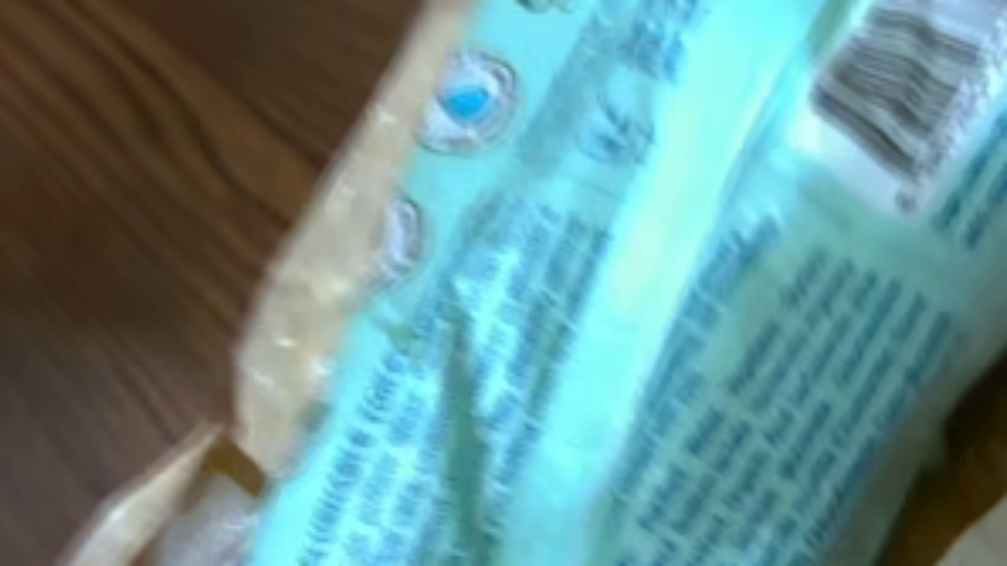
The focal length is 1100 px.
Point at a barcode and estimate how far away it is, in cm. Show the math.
Location: (910, 76)
Edge pixels: (865, 14), (988, 91)
Apparent span = √((988 − 865)² + (91 − 14)²) = 145 px
Physical span ≈ 1.3 cm
Depth = focal length × physical span ÷ apparent span = 1100 × 1.3 ÷ 145 = 9.9 cm
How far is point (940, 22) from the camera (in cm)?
10.0
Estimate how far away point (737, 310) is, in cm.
9.7
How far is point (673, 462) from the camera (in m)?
0.095
